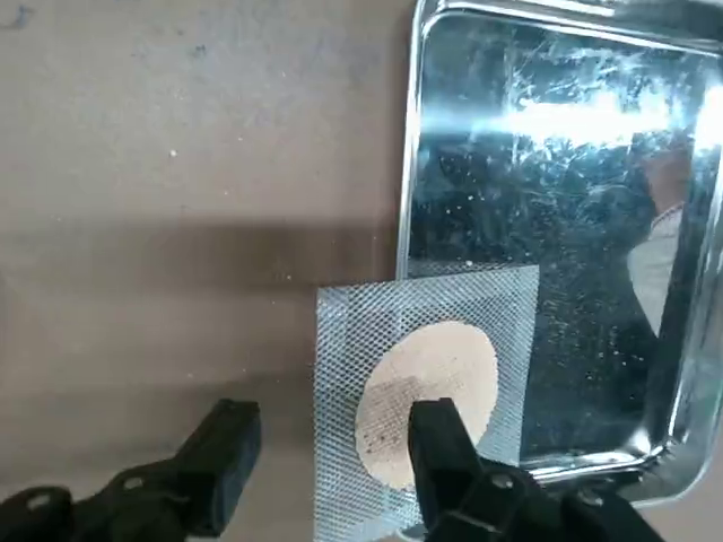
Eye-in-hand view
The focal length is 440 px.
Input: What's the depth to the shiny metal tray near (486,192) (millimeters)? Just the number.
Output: 207
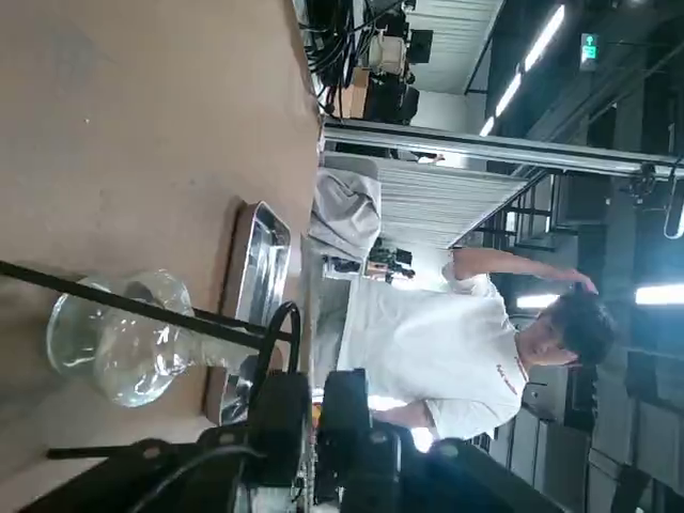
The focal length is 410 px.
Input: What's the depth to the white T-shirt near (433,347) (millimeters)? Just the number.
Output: 1278
